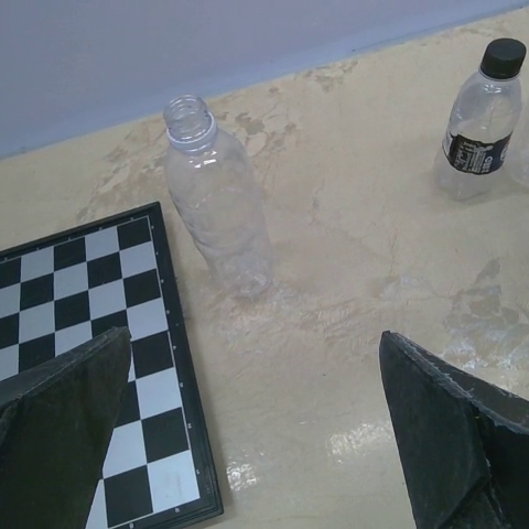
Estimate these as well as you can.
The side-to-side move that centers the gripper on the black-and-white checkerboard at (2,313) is 264 mm left.
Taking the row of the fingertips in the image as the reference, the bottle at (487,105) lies above it.
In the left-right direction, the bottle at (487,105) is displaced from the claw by 186 mm right.
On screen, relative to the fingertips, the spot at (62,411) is lower.
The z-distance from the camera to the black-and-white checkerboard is 423 mm.
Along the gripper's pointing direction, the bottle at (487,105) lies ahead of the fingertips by 258 mm.
